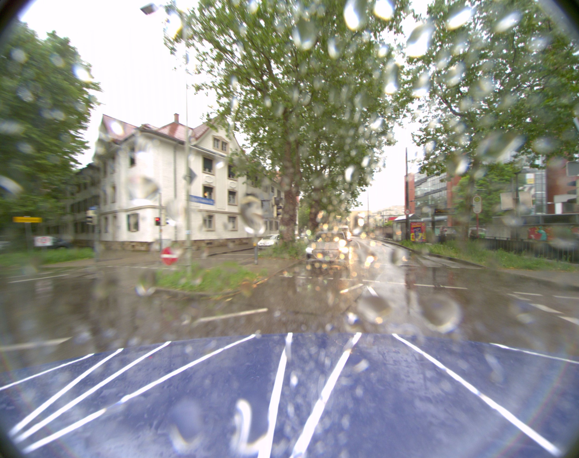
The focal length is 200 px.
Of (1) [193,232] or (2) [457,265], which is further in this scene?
(1) [193,232]

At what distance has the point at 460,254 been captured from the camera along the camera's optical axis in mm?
11573

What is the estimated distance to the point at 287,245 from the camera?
42.5 feet

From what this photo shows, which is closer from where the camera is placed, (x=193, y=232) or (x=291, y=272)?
(x=291, y=272)

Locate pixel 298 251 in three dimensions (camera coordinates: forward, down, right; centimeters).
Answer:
(1275, 127, 48)

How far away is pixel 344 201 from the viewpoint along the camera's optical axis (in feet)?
115

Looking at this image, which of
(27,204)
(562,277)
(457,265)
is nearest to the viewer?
(562,277)

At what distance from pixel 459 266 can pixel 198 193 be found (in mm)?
20804

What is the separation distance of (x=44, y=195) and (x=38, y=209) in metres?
3.51

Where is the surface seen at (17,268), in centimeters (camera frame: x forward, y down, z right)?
(1187, 217, -1596)

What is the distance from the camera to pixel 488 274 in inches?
380

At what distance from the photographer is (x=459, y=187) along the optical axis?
37.8 m

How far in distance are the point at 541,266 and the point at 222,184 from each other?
23579mm

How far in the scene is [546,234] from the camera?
17.5 metres

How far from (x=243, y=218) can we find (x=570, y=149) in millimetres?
23997

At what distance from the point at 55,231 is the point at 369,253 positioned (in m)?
61.4

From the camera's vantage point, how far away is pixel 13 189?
51.5 ft

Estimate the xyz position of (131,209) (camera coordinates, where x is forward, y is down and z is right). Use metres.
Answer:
(18.42, -1.94, -14.40)

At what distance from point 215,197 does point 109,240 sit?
39.3ft

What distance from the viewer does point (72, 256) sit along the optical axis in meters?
13.4

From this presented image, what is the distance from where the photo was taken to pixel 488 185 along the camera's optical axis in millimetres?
32792

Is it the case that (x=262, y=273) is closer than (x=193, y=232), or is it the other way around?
(x=262, y=273)

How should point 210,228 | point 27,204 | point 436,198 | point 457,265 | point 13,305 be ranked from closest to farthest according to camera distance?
point 13,305 < point 457,265 < point 27,204 < point 210,228 < point 436,198
